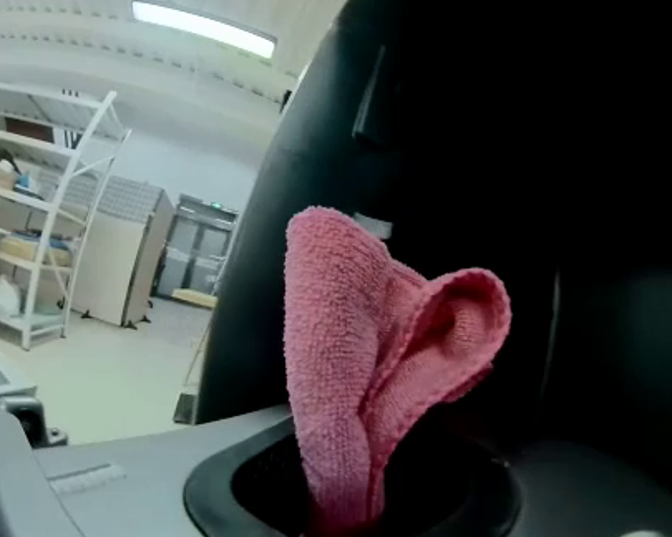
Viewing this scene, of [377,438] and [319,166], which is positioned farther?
[319,166]

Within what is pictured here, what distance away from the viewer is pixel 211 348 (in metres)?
0.10

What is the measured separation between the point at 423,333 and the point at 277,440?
0.06 metres

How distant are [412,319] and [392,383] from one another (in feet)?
0.07

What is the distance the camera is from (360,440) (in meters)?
0.06

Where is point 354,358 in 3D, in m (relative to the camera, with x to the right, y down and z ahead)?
(0.005, 0.024, 0.065)

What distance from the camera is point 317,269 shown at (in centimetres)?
6.7

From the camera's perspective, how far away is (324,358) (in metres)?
0.06

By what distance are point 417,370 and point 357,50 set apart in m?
0.19

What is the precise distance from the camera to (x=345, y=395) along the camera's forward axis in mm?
62

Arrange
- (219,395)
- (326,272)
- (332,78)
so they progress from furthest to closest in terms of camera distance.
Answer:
(332,78)
(219,395)
(326,272)

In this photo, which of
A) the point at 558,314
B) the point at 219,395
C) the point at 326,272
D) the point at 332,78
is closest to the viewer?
the point at 326,272

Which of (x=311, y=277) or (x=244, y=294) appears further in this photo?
(x=244, y=294)

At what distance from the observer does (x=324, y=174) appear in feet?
0.40

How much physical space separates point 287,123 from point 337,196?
4.6 cm

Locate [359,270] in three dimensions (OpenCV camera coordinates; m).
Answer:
(0.006, 0.001, 0.070)

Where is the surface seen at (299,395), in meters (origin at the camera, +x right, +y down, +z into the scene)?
(-0.010, 0.033, 0.062)

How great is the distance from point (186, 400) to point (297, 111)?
1.83 metres

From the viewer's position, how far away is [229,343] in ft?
0.33

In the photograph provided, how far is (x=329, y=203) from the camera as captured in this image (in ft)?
0.40

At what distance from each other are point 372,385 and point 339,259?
0.04m

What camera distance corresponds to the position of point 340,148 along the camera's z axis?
12.8cm

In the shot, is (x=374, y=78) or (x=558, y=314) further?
(x=558, y=314)
